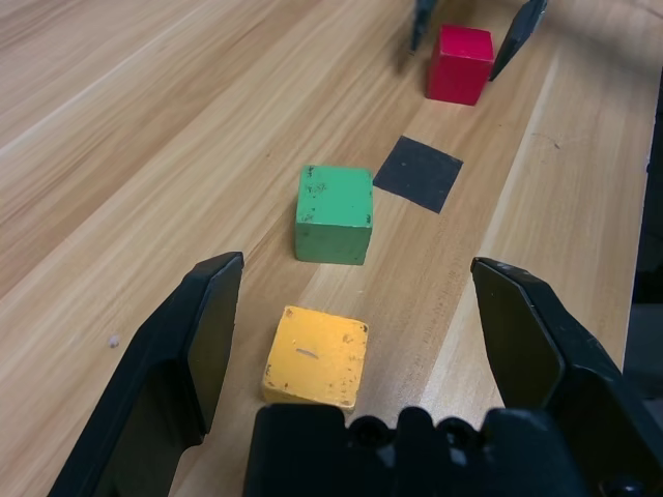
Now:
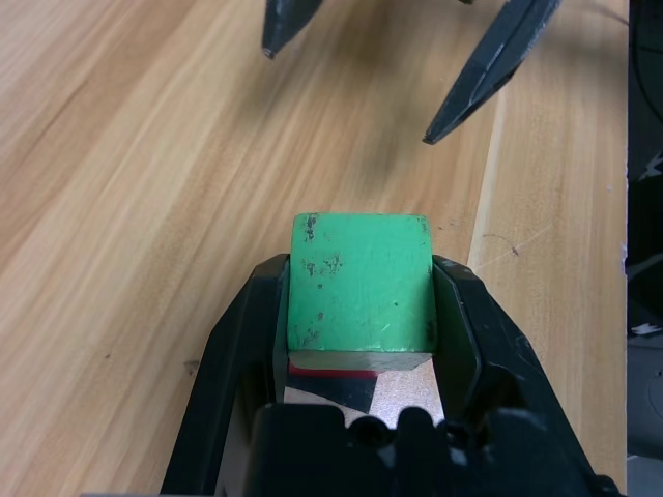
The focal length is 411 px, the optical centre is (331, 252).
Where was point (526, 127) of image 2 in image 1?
[574, 78]
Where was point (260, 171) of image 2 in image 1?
[373, 79]
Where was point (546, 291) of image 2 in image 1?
[579, 172]
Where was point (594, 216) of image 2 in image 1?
[623, 135]
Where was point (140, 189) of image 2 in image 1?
[292, 78]
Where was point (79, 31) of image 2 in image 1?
out of view
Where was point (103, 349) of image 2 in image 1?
[262, 153]
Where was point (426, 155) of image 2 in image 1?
[491, 87]
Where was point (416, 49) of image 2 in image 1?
[492, 26]
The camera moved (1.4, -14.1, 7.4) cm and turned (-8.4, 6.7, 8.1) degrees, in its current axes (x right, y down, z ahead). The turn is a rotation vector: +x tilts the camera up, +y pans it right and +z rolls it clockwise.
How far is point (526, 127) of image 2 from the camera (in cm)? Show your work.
Same point in image 1: (574, 78)
Lens distortion: small
Corrected for the turn = (574, 78) rotated by (8.4, -6.7, -8.1) degrees = (499, -16)
Parallax in y = -16 - 127 = -143 px
Pixels from centre = -16 - 252 = -268 px
Depth = (focal length × move down - pixels from centre × move ahead) / parallax = (411 × (-14.1) - (-268) × 7.4) / (-143) = (-5795.1 - (-1983.2)) / (-143) = -3811.9 / (-143) = 26.7 cm
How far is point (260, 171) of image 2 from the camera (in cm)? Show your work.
Same point in image 1: (373, 79)
Lens distortion: small
Corrected for the turn = (373, 79) rotated by (8.4, -6.7, -8.1) degrees = (295, 2)
Parallax in y = 2 - 171 = -169 px
Pixels from centre = 2 - 252 = -250 px
Depth = (focal length × move down - pixels from centre × move ahead) / parallax = (411 × (-14.1) - (-250) × 7.4) / (-169) = (-5795.1 - (-1850)) / (-169) = -3945.1 / (-169) = 23.3 cm
